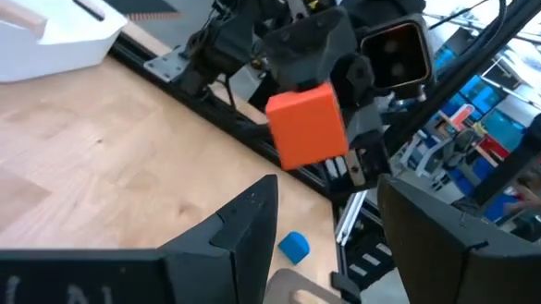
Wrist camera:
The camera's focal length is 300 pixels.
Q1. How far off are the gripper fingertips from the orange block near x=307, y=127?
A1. My estimate: 3.3 centimetres.

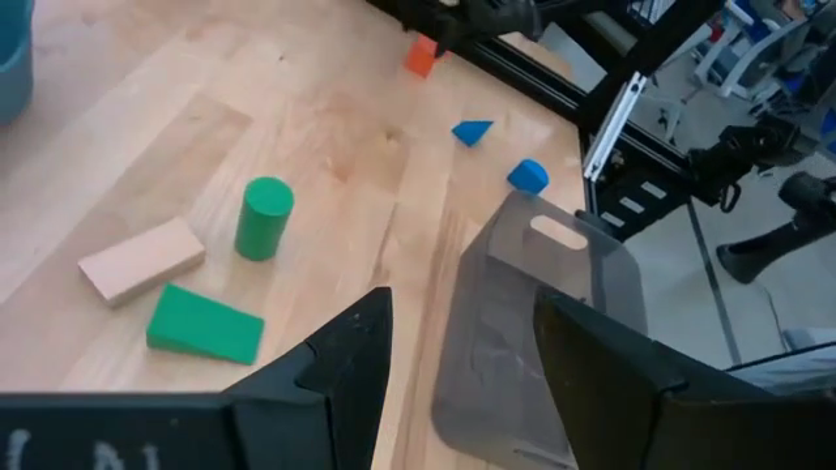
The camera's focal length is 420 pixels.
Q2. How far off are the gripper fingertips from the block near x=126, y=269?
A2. My estimate: 22.6 centimetres.

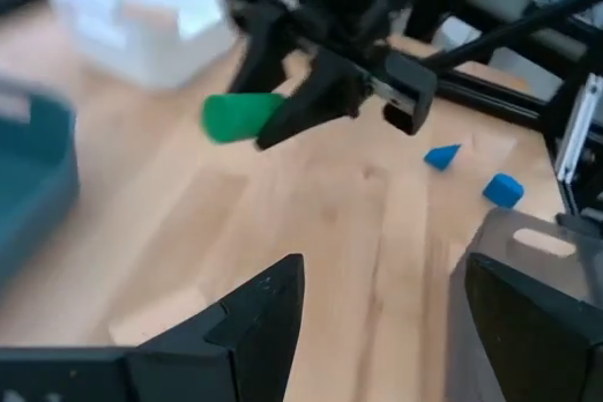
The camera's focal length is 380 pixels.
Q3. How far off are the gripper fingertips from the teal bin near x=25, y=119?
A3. My estimate: 32.5 centimetres.

